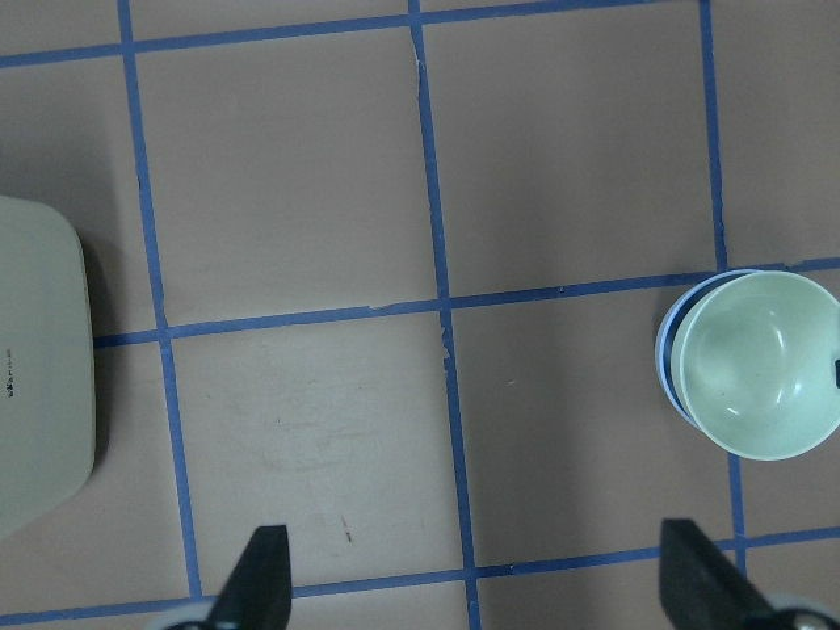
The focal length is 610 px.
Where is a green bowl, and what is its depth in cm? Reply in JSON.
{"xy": [756, 347], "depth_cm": 53.1}
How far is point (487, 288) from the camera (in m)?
0.524
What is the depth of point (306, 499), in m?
0.541
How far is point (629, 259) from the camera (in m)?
0.523
